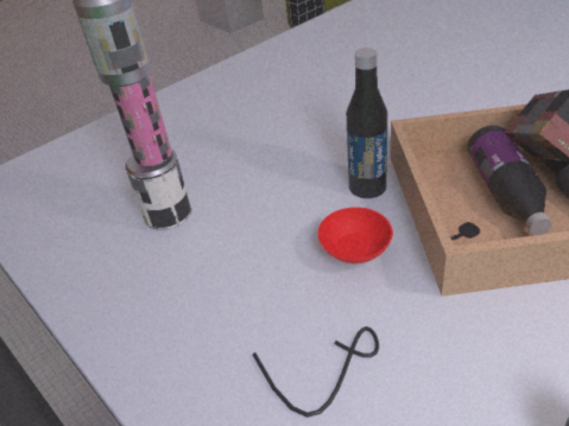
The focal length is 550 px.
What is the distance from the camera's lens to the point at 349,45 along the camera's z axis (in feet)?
4.113

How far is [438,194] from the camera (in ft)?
2.748

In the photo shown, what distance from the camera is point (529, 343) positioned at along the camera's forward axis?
634 millimetres

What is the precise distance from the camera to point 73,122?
8.538 feet

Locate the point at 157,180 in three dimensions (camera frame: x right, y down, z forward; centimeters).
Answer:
(-17.7, -4.5, 78.2)

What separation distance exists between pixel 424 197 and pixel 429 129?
0.190 m

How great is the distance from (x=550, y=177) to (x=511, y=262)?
24.9cm

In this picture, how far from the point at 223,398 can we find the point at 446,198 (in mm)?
434

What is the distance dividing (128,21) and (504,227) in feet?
1.854

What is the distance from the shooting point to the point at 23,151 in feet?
8.074

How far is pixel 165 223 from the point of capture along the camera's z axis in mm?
834

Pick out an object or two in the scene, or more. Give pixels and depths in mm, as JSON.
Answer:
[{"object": "bottle", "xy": [367, 129], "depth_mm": 766}, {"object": "box", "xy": [557, 125], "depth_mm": 696}, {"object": "can", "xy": [143, 121], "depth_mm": 733}]

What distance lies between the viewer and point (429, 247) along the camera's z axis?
2.387ft

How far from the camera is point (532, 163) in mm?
868

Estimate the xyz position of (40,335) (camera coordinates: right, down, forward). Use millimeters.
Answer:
(-718, 359, 1692)
